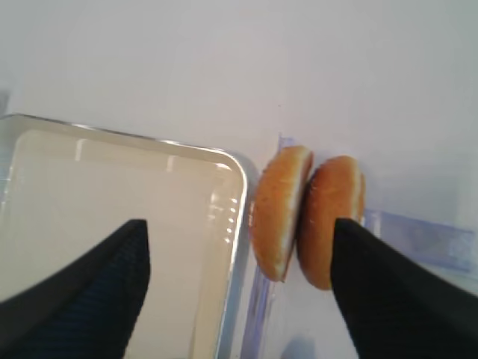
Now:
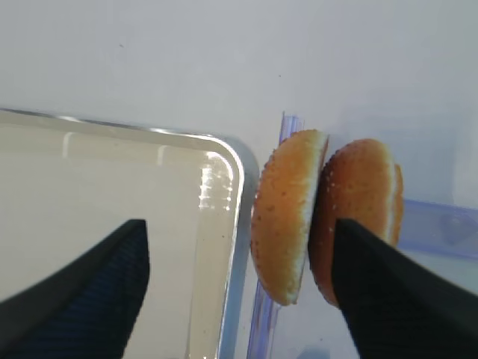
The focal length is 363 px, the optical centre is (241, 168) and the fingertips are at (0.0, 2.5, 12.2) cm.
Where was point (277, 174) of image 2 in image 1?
[270, 175]
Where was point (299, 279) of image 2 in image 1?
[286, 255]
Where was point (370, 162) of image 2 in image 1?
[342, 171]
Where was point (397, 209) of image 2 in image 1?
[360, 206]
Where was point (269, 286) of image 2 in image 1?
[262, 258]
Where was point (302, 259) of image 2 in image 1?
[288, 237]
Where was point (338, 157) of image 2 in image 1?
[319, 168]
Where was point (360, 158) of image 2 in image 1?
[334, 168]
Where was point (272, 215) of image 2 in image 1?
[265, 204]
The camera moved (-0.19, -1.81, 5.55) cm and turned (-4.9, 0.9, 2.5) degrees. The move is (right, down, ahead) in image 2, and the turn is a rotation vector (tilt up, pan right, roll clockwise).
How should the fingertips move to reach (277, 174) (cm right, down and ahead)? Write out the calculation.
In image 1: (270, 175)
Lens distortion: small
Without the rotation = (270, 175) rotated by (4.9, -0.9, -2.5) degrees = (264, 143)
Shift in y = 143 − 174 = -31 px
Pixels from centre = 143 − 168 = -25 px
Depth = (focal length × move down − pixels from centre × move ahead) / shift = (363 × (-1.81) − (-25) × 5.55) / (-31) = (-657.03 − (-138.75)) / (-31) = -518.28 / (-31) = 16.7 cm
Right of the camera = (x − centre x) × depth / focal length = (277 − 241) × 16.7 / 363 = 1.7 cm
Down from the camera = (y − centre y) × depth / focal length = (174 − 168) × 16.7 / 363 = 0.3 cm
From the fingertips = (right, down, depth) − fingertips = (1.7, 0.3, 16.7) − (0.0, 2.5, 12.2) = (1.7, -2.2, 4.5) cm
Between the fingers? no
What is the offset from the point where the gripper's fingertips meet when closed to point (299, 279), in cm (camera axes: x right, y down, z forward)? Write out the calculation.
In image 1: (286, 255)
Lens distortion: small
Without the rotation = (286, 255) rotated by (4.9, -0.9, -2.5) degrees = (283, 221)
Shift in y = 221 − 279 = -58 px
Pixels from centre = 221 − 168 = 53 px
Depth = (focal length × move down − pixels from centre × move ahead) / shift = (363 × (-1.81) − 53 × 5.55) / (-58) = (-657.03 − 294.15) / (-58) = -951.18 / (-58) = 16.4 cm
Right of the camera = (x − centre x) × depth / focal length = (299 − 241) × 16.4 / 363 = 2.6 cm
Down from the camera = (y − centre y) × depth / focal length = (279 − 168) × 16.4 / 363 = 5.0 cm
From the fingertips = (right, down, depth) − fingertips = (2.6, 5.0, 16.4) − (0.0, 2.5, 12.2) = (2.6, 2.5, 4.2) cm
Between the fingers? no
